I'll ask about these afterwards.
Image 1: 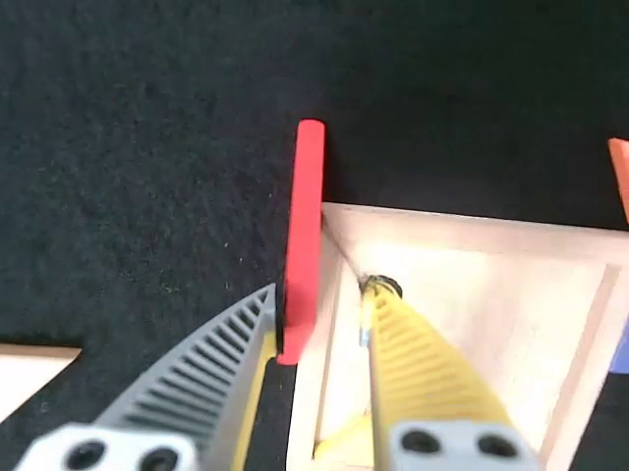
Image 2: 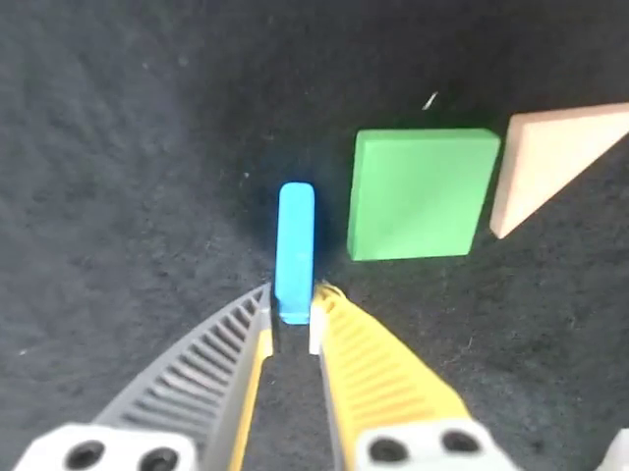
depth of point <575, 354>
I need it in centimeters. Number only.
17.5
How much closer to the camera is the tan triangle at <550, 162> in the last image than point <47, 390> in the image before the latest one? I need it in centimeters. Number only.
5.4
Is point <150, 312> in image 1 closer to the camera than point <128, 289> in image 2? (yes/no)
No.
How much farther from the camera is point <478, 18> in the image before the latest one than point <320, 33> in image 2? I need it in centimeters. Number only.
2.6
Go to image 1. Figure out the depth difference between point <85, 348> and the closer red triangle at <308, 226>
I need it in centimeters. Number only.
4.3
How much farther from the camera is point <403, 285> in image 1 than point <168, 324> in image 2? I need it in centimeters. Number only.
2.4
